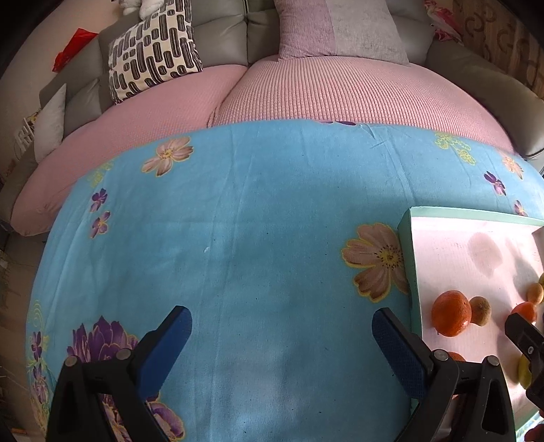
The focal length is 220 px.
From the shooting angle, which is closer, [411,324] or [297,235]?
[411,324]

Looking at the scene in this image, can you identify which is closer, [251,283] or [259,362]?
[259,362]

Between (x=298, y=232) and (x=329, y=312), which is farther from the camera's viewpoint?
(x=298, y=232)

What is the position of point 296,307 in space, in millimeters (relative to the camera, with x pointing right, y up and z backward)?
(18, -65, -153)

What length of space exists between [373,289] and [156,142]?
37.1cm

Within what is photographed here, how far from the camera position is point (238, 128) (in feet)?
0.951

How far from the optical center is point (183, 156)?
278mm

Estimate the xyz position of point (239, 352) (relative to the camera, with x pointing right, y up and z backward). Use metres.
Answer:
(-0.025, -0.096, -0.138)

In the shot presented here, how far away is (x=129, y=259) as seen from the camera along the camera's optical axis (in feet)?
0.651

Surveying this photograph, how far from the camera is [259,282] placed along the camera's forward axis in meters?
0.169

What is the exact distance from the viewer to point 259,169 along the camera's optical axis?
9.40 inches

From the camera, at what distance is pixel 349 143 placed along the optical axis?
0.246 m

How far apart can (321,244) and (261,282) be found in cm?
6.0

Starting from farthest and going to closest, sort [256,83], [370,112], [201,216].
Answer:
1. [256,83]
2. [370,112]
3. [201,216]

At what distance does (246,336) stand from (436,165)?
0.286 metres

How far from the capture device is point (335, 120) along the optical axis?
316mm

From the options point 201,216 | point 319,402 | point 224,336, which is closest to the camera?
point 319,402

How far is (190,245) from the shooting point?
197mm

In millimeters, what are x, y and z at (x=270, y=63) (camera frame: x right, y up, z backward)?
(-9, 476, -529)

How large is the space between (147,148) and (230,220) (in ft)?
0.775

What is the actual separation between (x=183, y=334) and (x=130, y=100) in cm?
80.2

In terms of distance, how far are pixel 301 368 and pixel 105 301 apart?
0.208 meters

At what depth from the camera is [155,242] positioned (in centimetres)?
20.5
